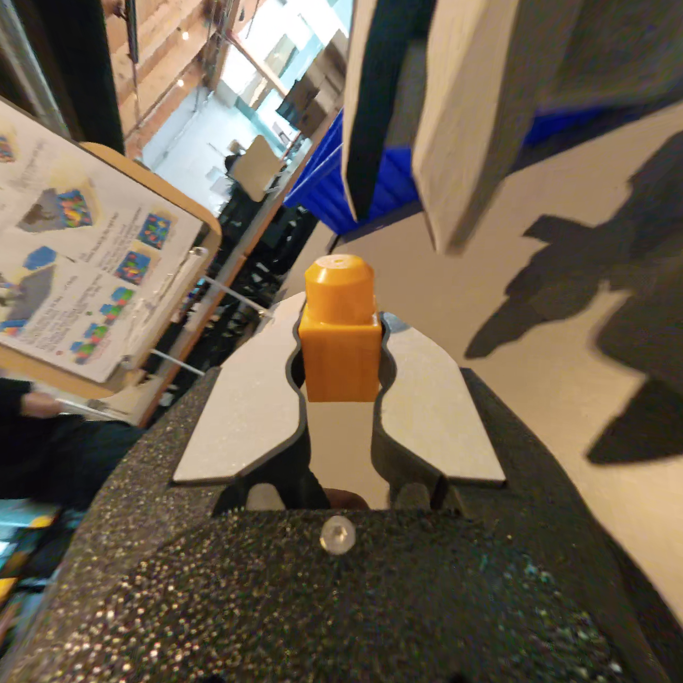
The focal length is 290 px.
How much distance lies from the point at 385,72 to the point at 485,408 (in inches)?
4.84

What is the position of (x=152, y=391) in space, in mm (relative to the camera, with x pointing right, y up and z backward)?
(-1030, -273, -1563)

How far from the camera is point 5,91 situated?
284.7cm

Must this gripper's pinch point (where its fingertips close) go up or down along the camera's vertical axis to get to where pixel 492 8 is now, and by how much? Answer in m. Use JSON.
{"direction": "up", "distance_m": 0.044}

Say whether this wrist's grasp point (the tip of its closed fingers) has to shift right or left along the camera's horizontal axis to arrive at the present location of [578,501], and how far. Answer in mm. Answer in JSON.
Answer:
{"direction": "right", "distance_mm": 48}

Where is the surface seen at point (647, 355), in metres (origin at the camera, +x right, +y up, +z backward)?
(0.125, -0.006, -0.117)

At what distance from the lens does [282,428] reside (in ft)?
0.24

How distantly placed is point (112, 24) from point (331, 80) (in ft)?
13.12

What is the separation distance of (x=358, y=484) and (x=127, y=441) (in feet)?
4.33

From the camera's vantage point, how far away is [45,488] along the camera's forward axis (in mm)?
1021

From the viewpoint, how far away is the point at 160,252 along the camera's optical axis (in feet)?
1.45

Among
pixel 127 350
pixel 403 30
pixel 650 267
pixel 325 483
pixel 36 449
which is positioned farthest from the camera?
pixel 36 449

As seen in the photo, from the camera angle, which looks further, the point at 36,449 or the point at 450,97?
the point at 36,449

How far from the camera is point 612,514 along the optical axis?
103mm

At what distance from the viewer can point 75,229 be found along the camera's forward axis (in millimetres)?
409

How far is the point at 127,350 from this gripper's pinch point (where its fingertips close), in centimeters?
40.9

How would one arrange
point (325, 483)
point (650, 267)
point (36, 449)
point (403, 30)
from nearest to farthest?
point (403, 30) < point (650, 267) < point (325, 483) < point (36, 449)

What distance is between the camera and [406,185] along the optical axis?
330 mm

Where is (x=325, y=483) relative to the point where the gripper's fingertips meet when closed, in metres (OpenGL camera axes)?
(-0.012, -0.120, -0.077)

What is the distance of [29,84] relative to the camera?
95.06 inches

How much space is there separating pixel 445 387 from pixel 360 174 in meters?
0.10

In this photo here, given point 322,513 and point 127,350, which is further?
point 127,350

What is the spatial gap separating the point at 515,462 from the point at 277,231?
1878mm

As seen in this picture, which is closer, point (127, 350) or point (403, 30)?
point (403, 30)

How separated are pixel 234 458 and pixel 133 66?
662.5 cm

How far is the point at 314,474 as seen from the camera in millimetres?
218

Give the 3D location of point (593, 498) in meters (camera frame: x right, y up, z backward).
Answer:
(0.095, -0.059, -0.108)
